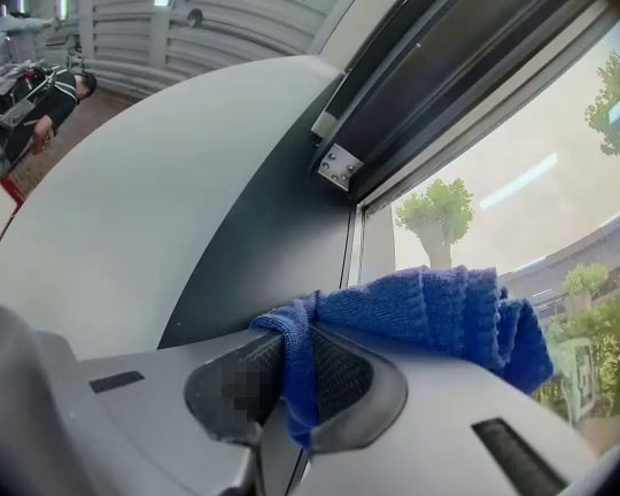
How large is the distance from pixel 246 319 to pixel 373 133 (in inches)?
8.40

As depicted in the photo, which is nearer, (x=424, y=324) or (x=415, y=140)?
(x=424, y=324)

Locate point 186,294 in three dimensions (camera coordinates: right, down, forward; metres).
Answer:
(-0.080, 0.031, 0.097)

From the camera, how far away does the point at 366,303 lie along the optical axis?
0.099 m

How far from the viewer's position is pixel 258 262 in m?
0.124

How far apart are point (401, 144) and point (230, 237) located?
182 mm

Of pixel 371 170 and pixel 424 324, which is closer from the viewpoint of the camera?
pixel 424 324

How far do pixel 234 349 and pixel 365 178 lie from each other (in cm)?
19.5

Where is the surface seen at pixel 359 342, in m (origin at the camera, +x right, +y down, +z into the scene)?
(0.026, 0.048, 0.082)

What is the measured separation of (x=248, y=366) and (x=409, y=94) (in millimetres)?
235

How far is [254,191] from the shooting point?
0.141 metres

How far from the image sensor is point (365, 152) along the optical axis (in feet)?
0.598

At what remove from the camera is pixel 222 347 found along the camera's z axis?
0.223 ft

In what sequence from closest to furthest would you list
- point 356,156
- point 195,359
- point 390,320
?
point 195,359, point 390,320, point 356,156

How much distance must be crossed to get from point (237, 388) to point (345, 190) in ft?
0.650

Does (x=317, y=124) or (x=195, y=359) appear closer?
(x=195, y=359)

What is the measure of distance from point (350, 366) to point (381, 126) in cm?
20.8

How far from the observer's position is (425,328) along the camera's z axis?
7.3 cm

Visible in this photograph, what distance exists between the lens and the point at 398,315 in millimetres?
84

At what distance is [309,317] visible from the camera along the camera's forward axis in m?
0.111

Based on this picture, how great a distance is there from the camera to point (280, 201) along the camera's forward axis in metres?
0.148

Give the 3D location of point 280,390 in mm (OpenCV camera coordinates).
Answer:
(-18, 95, 96)

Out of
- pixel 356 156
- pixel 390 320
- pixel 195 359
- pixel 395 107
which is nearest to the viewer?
pixel 195 359
